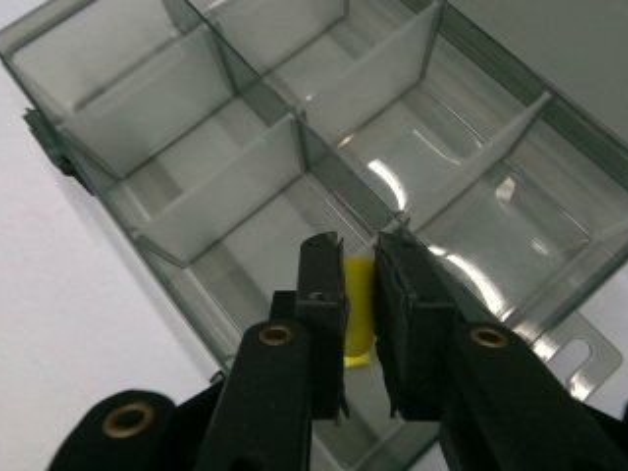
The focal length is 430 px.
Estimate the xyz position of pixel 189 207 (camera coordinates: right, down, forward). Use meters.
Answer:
(-0.039, -0.009, 0.135)

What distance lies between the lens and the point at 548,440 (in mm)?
47

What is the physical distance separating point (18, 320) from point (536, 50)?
0.24m

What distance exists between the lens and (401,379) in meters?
0.07

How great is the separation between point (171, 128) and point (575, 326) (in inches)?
6.67

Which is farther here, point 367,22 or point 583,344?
point 367,22

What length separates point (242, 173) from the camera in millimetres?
141

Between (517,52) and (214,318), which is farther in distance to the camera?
(517,52)

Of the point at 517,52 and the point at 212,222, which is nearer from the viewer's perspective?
the point at 212,222

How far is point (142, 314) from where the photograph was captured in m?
0.16

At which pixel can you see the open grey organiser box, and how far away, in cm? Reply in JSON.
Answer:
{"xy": [142, 89], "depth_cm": 14.9}

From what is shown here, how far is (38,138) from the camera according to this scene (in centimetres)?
15.0

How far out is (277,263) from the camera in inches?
6.41

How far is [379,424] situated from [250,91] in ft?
0.43

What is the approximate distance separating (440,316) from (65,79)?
18.4 centimetres

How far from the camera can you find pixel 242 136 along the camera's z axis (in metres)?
0.18

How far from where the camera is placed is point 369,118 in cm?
17.7

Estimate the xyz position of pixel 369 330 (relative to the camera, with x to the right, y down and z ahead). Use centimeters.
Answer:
(1.2, 2.0, 9.1)
